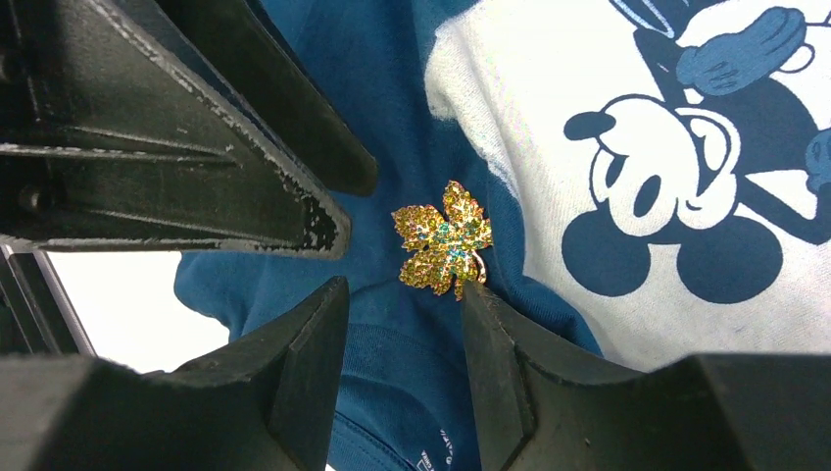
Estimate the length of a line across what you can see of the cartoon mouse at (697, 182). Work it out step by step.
Physical size ≈ 7.5 cm
Edge pixels: (694, 294), (701, 46)
Size in the image = sqrt((701 - 694)^2 + (294 - 46)^2) = 248 px
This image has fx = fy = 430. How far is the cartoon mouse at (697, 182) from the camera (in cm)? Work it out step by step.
Distance from the camera = focal length * physical size / size in the image = 430 * 7.5 / 248 = 13.0 cm
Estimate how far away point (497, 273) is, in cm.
14.8
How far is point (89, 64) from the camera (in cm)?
9.1
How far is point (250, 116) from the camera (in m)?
0.099
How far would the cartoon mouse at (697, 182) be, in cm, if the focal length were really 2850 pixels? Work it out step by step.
Distance from the camera = focal length * physical size / size in the image = 2850 * 7.5 / 248 = 86.2 cm
